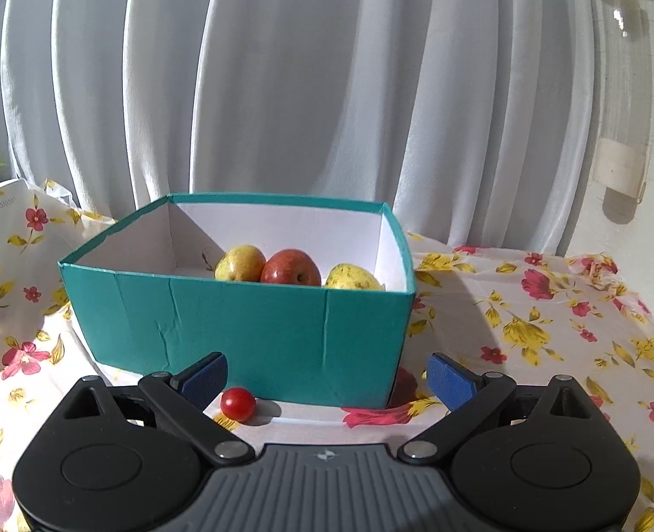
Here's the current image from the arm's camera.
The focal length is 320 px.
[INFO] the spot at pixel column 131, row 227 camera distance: 0.317 m
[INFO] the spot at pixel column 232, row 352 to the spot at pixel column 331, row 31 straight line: 0.465 m
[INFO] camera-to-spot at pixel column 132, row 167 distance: 0.437 m
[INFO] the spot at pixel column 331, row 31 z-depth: 0.396 m
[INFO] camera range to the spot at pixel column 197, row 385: 0.097 m
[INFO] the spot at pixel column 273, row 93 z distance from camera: 0.434 m
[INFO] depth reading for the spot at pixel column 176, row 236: 0.408 m
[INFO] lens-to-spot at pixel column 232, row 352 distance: 0.218 m
